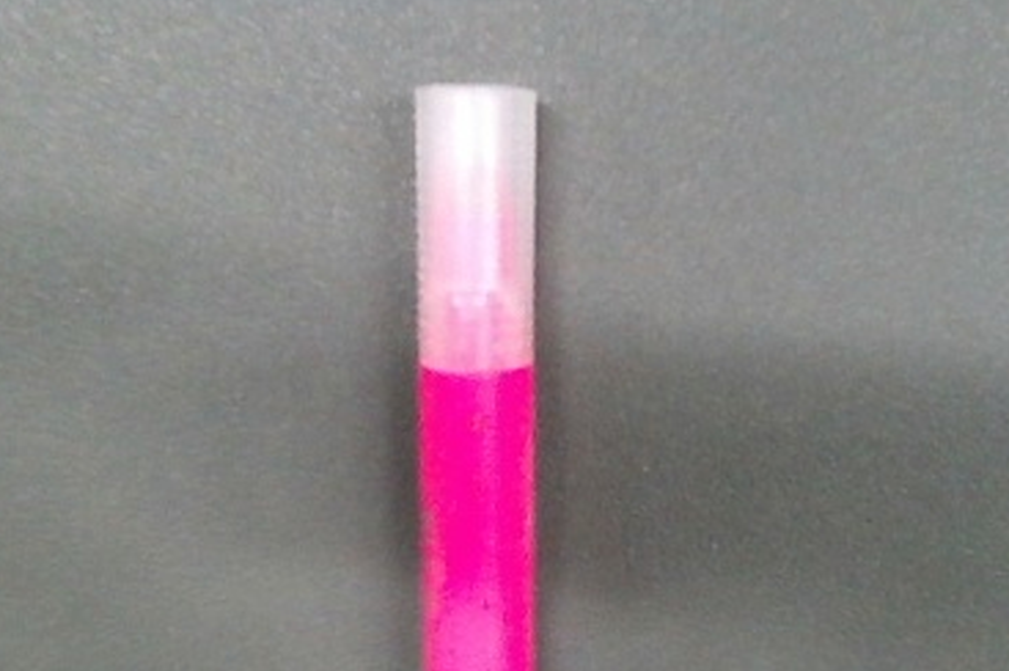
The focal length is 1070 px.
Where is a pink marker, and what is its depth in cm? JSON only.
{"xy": [474, 130], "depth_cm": 13.0}
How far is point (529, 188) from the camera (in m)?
0.14
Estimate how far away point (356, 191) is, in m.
0.14
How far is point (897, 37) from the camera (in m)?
0.14
